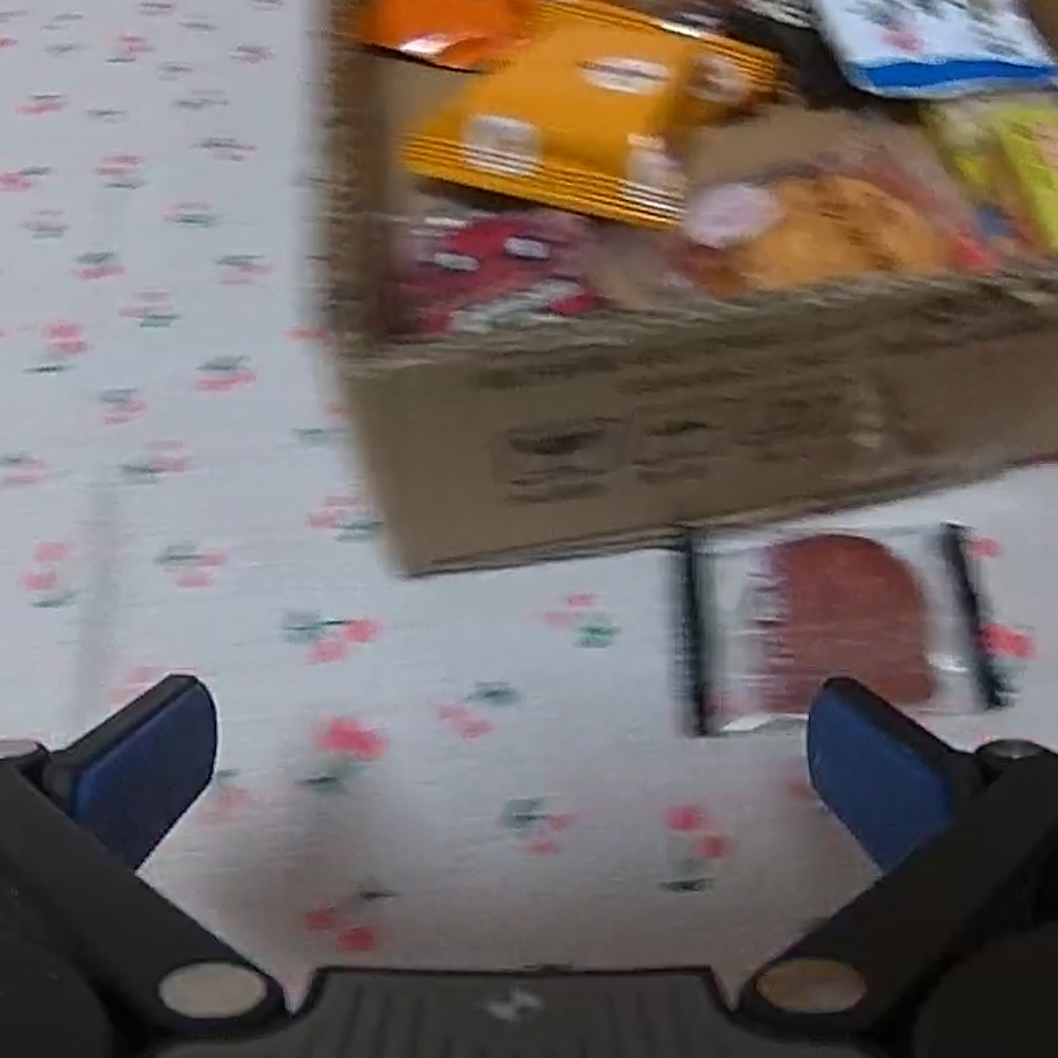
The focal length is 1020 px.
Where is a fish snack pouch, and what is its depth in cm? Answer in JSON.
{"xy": [581, 125], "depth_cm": 24.5}
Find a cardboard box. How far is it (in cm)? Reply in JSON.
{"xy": [611, 427], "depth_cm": 19.2}
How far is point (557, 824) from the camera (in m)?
0.200
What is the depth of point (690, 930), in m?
0.186
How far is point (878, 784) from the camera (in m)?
0.115
